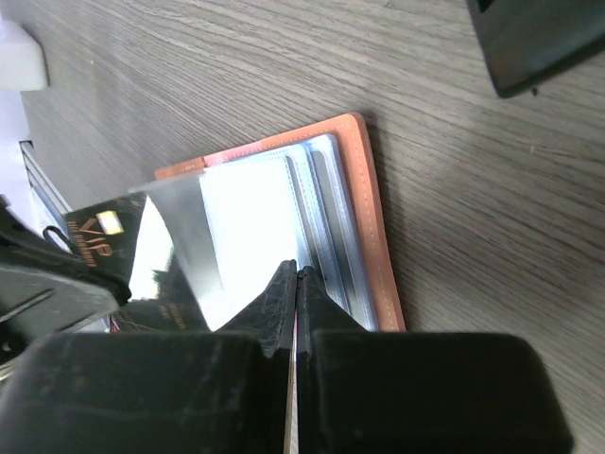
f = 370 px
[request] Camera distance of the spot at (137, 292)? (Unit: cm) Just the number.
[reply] 18.9
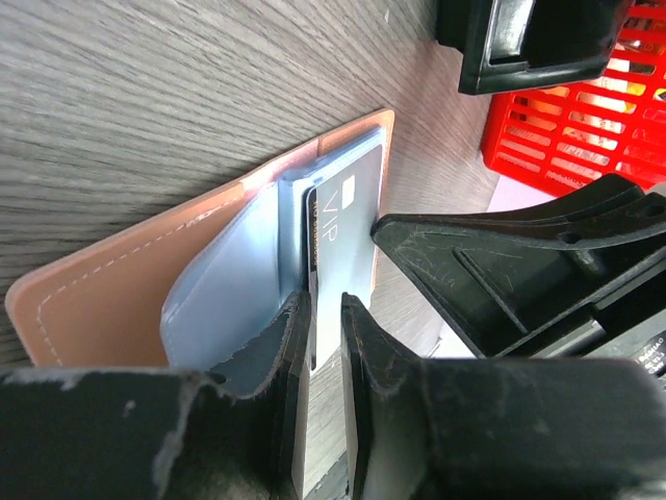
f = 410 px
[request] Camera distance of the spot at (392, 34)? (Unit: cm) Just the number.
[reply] 16.5
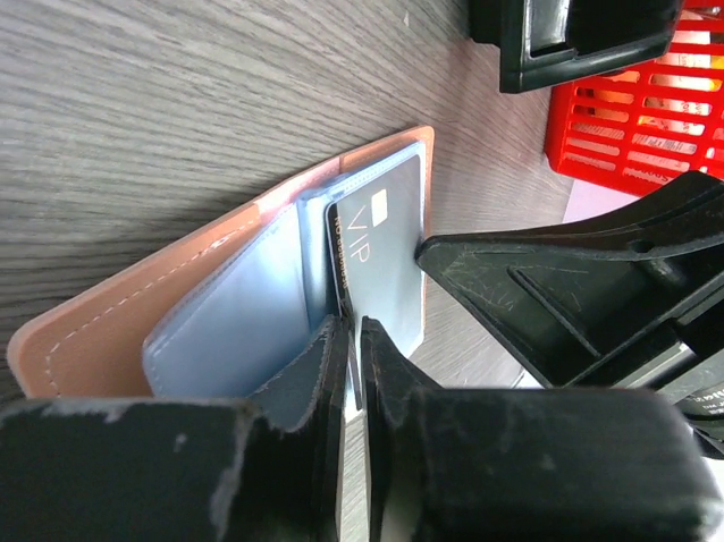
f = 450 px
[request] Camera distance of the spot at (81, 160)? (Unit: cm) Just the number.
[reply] 7.8
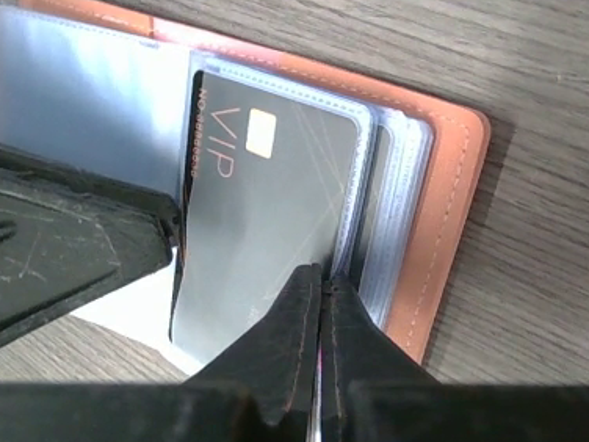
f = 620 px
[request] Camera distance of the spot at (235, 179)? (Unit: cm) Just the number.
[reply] 16.2
